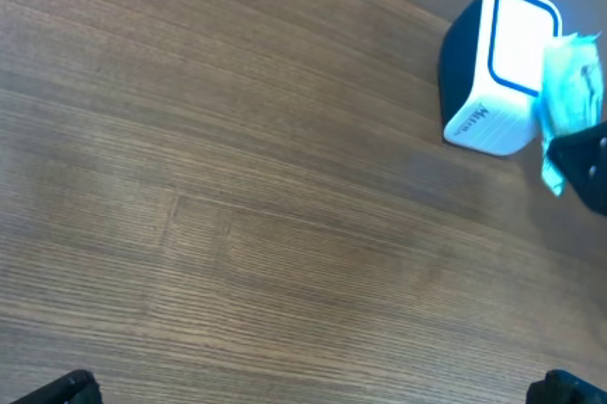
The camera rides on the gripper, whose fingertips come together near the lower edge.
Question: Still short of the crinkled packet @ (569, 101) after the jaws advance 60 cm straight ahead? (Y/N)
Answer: N

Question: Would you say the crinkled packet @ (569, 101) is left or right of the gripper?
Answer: Confirmed: right.

